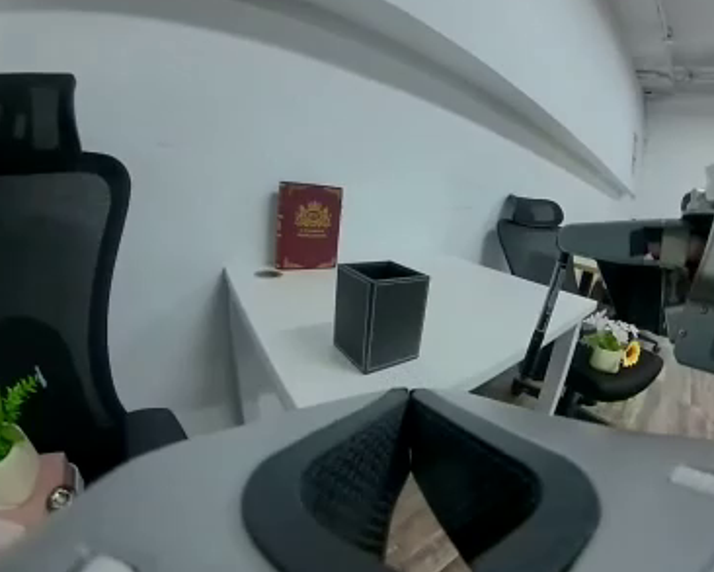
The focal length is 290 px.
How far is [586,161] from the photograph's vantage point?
1.733 meters

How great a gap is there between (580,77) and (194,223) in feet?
6.883

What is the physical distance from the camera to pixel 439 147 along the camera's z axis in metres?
0.972

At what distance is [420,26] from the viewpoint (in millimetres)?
634

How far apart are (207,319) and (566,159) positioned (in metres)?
2.221

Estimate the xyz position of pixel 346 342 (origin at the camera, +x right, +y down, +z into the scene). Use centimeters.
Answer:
(-1.4, 7.2, 37.9)

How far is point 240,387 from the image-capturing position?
2.703 feet

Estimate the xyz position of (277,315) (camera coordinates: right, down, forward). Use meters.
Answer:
(-0.132, 0.050, 0.497)

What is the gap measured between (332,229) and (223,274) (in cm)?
30.1

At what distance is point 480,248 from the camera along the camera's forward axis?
1.281 m

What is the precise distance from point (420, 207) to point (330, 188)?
0.404 metres

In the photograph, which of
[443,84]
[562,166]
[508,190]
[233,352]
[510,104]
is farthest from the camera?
[562,166]

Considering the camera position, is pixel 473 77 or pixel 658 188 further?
pixel 658 188

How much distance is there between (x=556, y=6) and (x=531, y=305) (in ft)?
5.517

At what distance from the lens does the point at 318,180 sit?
30.89 inches

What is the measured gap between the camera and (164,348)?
2.312 feet

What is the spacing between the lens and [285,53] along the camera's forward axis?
0.619 meters

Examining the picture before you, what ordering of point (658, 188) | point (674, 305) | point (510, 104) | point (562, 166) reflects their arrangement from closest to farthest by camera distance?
point (674, 305)
point (510, 104)
point (562, 166)
point (658, 188)

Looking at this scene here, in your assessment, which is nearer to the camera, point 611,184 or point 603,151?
point 603,151

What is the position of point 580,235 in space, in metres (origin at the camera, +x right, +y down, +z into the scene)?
(0.165, -0.035, 0.177)

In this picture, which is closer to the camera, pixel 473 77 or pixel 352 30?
pixel 352 30

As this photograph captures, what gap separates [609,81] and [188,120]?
9.425 ft

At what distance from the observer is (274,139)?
0.688 m
